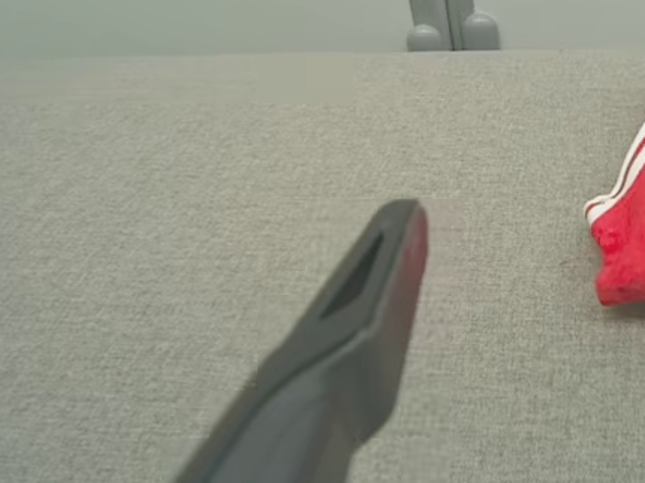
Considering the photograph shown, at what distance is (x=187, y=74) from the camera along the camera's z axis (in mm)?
507

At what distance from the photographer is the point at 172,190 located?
0.388 meters

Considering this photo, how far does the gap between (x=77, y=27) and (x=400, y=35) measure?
1.197ft

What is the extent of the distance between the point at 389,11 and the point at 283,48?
130 millimetres

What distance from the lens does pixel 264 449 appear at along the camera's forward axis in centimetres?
7.9

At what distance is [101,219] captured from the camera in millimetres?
383

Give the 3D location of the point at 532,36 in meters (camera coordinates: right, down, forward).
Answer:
(0.220, -0.222, 0.768)

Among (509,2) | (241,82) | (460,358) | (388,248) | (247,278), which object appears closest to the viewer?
(388,248)

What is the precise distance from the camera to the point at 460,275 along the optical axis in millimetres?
296

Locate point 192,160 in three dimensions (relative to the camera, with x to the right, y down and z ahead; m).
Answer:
(-0.064, -0.042, 0.407)

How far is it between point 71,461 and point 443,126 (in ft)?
0.711

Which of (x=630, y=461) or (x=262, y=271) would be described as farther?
(x=262, y=271)

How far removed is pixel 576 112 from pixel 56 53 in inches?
28.74

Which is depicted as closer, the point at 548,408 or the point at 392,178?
the point at 548,408

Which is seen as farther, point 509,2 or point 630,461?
point 509,2

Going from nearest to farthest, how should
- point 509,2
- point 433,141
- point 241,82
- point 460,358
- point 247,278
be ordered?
point 460,358, point 247,278, point 433,141, point 241,82, point 509,2

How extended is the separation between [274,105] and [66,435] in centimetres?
21.5

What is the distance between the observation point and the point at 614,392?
0.783 ft

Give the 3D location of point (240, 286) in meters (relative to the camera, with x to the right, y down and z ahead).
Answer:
(-0.031, 0.017, 0.323)

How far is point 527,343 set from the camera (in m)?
0.263

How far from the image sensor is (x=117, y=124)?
0.461m

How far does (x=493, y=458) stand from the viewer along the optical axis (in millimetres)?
237

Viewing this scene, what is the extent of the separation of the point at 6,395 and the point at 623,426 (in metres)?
0.220
